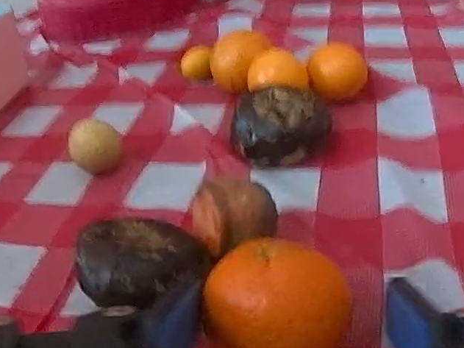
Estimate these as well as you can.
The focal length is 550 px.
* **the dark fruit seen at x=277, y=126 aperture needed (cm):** 4.4
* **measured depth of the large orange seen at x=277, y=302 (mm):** 136
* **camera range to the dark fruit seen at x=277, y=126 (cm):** 23.4
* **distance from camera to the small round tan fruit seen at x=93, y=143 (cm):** 23.7
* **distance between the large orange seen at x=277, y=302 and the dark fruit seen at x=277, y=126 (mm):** 110
